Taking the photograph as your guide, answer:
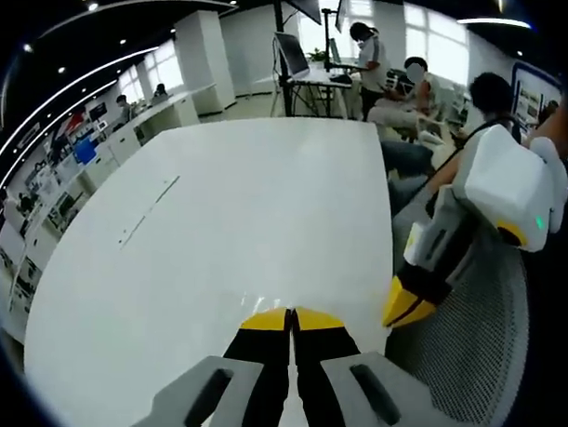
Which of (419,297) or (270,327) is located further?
(419,297)

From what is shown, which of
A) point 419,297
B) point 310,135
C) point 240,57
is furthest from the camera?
point 240,57

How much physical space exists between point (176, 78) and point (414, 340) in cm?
521.8

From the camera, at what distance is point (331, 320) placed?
8.4cm

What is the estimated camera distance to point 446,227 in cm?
11.0

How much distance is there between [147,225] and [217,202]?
7.86 inches

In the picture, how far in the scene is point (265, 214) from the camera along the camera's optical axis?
15.13 inches

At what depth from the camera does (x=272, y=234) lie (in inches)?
13.71

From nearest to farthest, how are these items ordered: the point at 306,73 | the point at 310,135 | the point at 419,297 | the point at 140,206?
the point at 419,297 → the point at 140,206 → the point at 310,135 → the point at 306,73

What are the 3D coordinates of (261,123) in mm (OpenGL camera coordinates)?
(-92, 369, -744)

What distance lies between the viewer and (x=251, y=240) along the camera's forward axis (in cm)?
34.5

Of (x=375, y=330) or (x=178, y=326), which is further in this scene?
(x=178, y=326)

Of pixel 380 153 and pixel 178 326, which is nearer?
pixel 178 326

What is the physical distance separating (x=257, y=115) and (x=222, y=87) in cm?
148.2

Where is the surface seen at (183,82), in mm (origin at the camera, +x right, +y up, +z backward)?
(-2237, 2925, -3241)

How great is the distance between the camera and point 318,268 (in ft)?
0.96

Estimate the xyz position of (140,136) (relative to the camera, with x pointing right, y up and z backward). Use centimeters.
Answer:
(-249.3, 135.5, -256.5)

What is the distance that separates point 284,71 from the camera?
2.554ft

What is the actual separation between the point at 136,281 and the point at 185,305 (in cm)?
14.6

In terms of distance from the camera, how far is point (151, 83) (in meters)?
3.32

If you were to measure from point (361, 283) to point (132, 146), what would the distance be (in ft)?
8.40

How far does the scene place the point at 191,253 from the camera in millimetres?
337

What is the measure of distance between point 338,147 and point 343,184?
176mm
